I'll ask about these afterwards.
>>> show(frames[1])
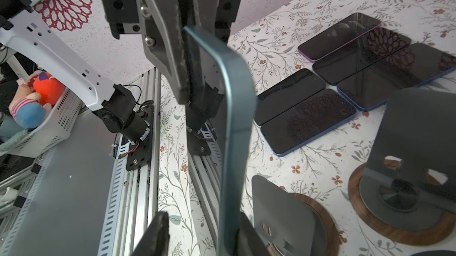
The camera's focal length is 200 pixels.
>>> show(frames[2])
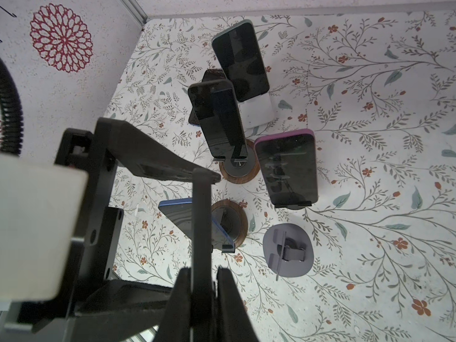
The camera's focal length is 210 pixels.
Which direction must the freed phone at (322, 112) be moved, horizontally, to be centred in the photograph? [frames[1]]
left
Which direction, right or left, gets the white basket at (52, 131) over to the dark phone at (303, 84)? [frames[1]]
right
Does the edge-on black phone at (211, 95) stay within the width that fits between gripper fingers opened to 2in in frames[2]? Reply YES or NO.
NO
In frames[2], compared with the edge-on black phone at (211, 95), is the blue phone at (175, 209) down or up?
down
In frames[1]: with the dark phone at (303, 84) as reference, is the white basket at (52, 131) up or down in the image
down
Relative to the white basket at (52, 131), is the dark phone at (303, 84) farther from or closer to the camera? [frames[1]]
closer
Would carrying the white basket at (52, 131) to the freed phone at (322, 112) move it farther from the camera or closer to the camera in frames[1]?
closer
